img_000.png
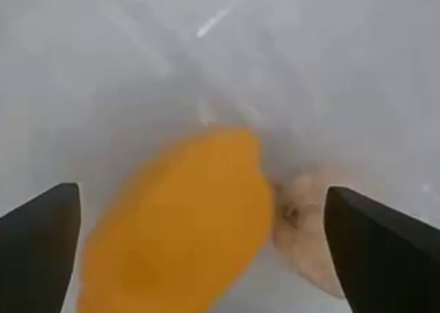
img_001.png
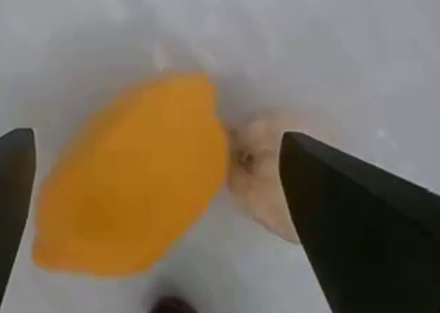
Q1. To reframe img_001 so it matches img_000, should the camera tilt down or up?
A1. up

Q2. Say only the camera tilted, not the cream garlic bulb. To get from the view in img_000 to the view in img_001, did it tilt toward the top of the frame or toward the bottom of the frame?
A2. toward the bottom of the frame

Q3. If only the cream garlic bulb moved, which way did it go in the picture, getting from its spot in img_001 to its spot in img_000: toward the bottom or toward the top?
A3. toward the bottom

